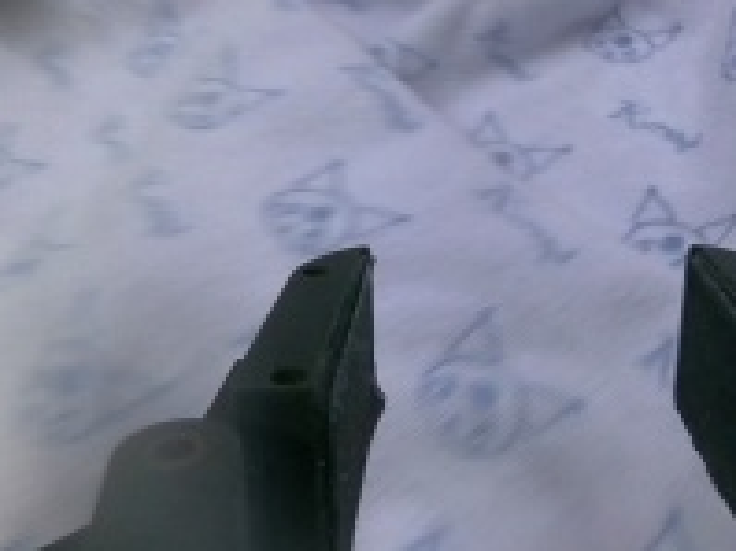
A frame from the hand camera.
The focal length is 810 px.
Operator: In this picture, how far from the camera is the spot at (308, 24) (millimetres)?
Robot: 276 millimeters
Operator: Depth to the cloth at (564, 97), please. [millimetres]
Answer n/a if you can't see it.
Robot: 236 millimeters
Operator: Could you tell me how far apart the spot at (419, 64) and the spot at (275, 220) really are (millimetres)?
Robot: 75 millimeters
